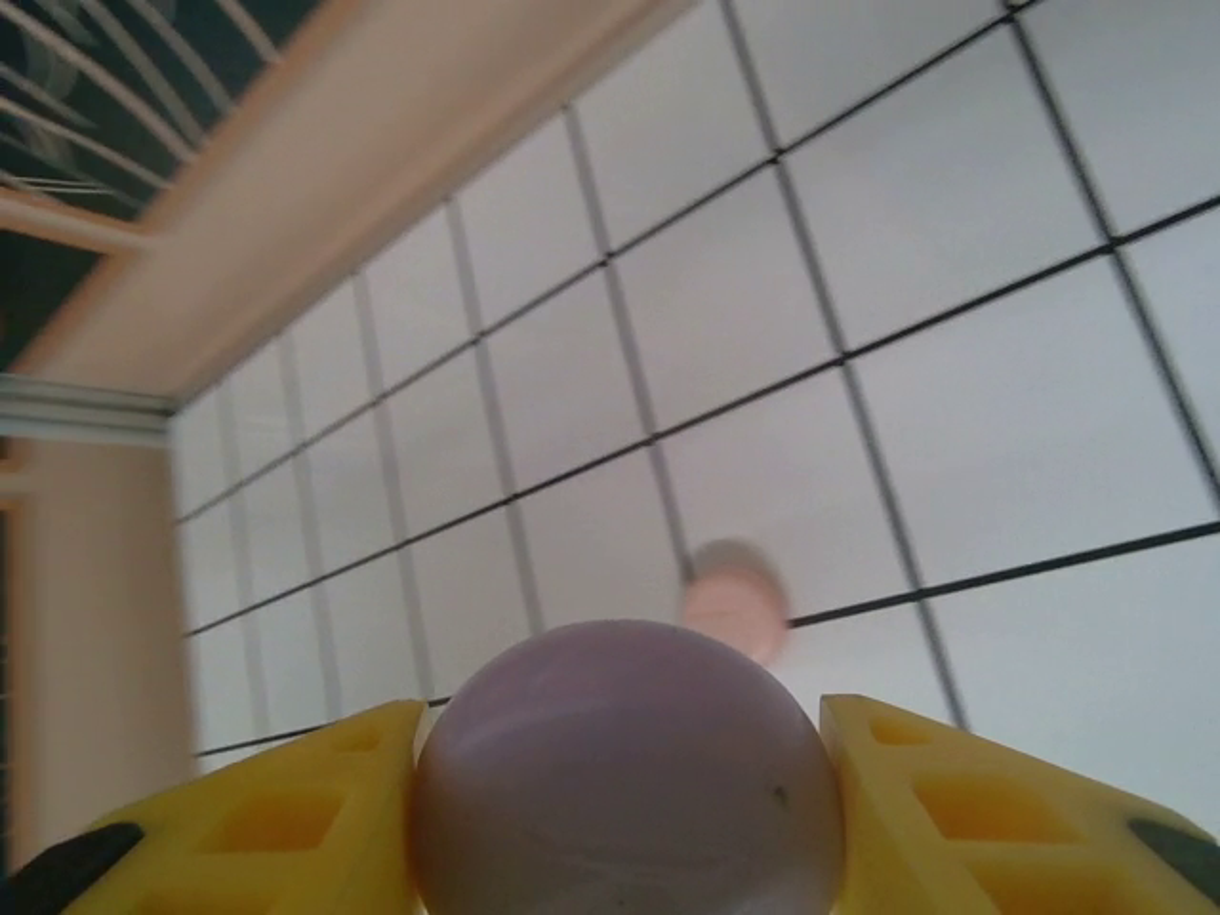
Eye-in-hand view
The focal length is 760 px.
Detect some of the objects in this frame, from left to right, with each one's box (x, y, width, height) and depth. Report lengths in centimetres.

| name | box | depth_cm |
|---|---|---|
| pink round object | [412, 621, 431, 294] | 7.7 |
| pink round object | [682, 568, 105, 97] | 31.6 |

